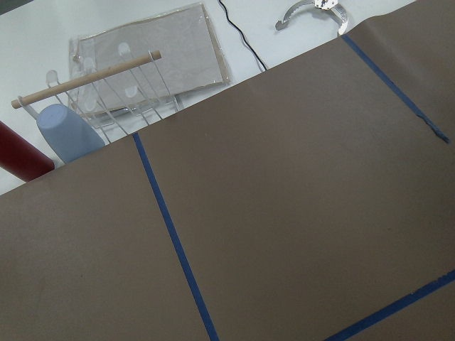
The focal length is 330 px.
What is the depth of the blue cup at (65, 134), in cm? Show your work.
True size ~ 6.7 cm
Edges: (51, 146), (83, 119)
Apparent size = sqrt((83 - 51)**2 + (146 - 119)**2) = 42 px
Depth = focal length * true size / apparent size = 330 * 6.7 / 42 = 52.6 cm
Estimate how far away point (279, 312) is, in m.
0.403
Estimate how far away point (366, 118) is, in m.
0.502
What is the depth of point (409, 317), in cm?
37.8
